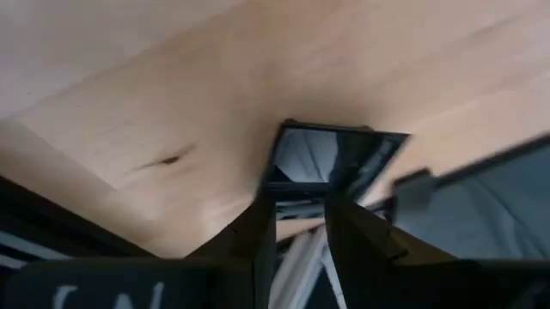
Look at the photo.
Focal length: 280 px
point x=424, y=209 camera depth: 204 mm
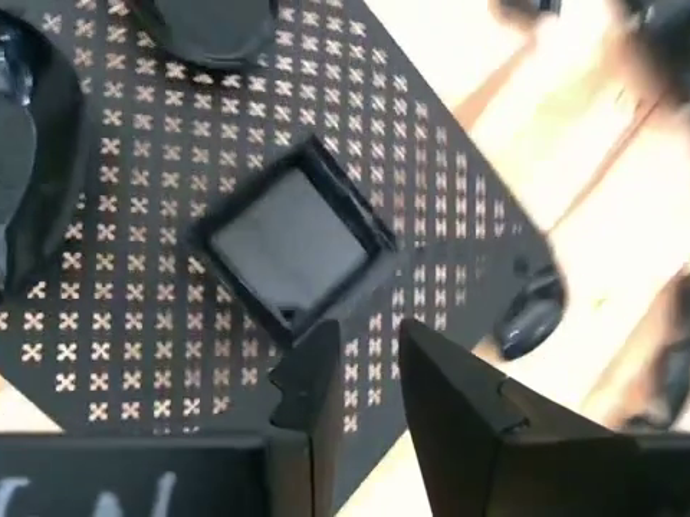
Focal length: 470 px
point x=518, y=48 camera depth: 423 mm
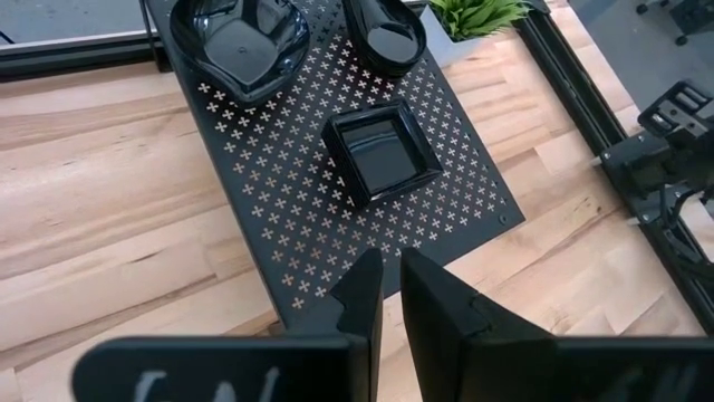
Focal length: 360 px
point x=697, y=44 camera depth: 2691 mm
